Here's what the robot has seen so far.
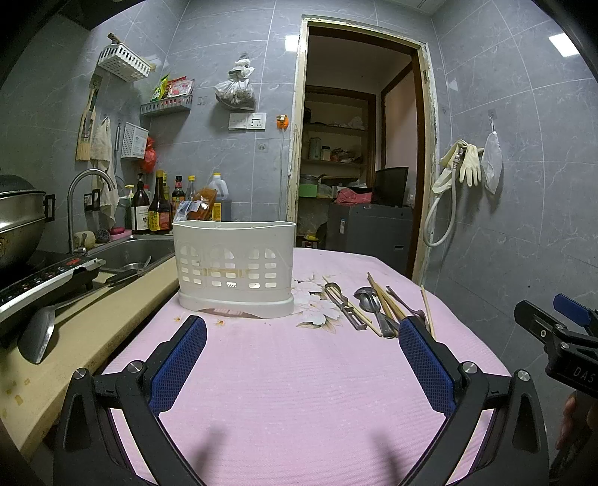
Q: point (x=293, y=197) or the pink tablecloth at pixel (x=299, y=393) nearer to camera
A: The pink tablecloth at pixel (x=299, y=393).
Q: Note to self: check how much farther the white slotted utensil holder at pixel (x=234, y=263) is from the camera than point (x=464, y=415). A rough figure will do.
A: Approximately 26 centimetres.
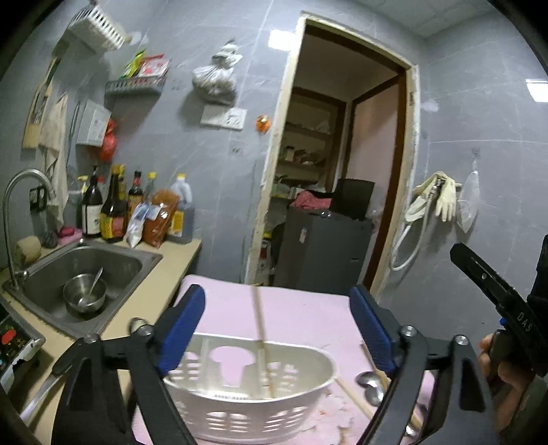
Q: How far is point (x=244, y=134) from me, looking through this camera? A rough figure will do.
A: Approximately 76 centimetres.
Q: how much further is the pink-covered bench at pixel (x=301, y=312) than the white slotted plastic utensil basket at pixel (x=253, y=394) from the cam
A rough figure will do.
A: Approximately 26 centimetres.
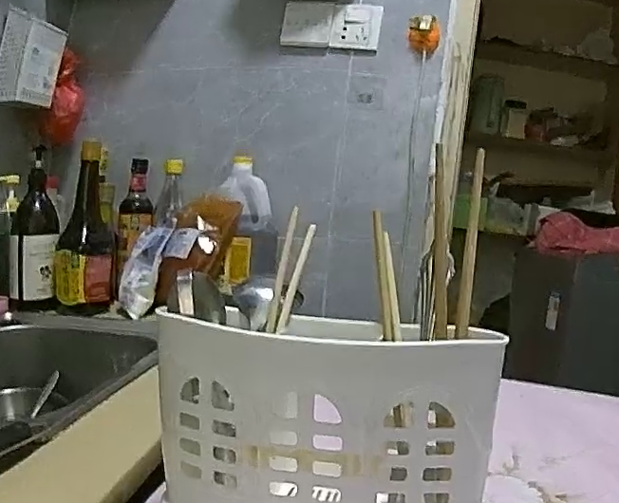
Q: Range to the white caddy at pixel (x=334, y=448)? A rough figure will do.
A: Approximately 26 centimetres.
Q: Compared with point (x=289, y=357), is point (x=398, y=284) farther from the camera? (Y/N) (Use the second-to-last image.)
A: Y.
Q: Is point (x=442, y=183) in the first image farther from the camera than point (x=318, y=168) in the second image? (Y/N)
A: N.
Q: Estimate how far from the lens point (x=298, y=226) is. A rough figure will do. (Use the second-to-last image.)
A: Approximately 147 centimetres.
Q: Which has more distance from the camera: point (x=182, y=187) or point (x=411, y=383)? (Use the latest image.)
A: Point (x=182, y=187).
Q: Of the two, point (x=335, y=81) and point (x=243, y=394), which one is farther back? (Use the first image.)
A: Point (x=335, y=81).
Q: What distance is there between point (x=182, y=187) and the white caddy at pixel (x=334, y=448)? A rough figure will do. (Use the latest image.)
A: Approximately 84 centimetres.
